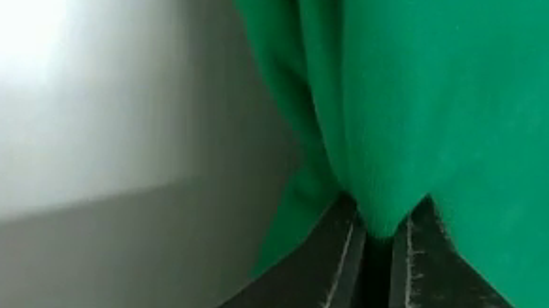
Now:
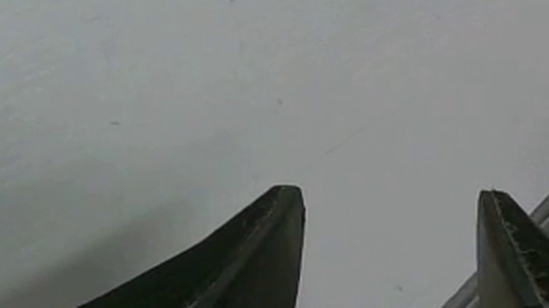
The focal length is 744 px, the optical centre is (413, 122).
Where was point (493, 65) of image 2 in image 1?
out of view
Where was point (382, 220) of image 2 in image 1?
out of view
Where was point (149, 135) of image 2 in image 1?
out of view
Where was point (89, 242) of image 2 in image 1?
out of view
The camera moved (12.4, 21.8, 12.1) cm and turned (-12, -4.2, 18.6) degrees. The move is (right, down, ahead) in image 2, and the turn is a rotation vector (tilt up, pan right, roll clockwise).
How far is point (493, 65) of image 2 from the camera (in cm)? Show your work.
Match in image 1: out of view, so can't triangulate
Depth ≈ 32.0 cm
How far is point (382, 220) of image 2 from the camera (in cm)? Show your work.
Match in image 1: out of view, so can't triangulate
Depth ≈ 27.6 cm
